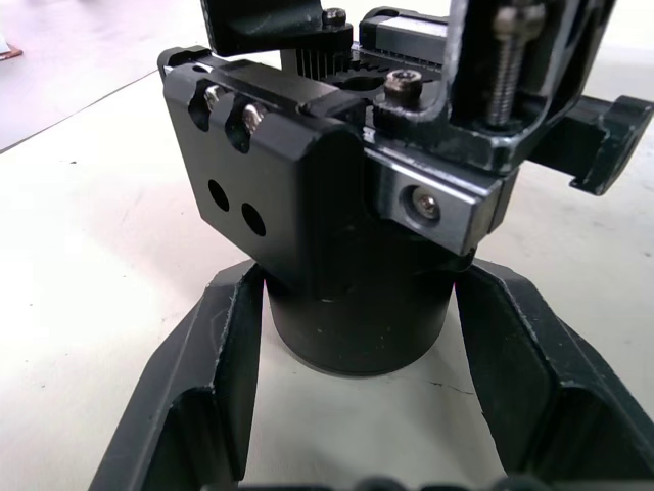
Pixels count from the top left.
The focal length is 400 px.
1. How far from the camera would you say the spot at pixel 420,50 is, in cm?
7.6 cm
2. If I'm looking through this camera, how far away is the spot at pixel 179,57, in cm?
7.6 cm
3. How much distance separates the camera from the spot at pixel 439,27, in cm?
7.6 cm
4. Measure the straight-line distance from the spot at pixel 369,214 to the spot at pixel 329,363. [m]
0.045 m
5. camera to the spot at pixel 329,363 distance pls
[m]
0.096 m
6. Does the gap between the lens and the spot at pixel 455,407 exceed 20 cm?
no
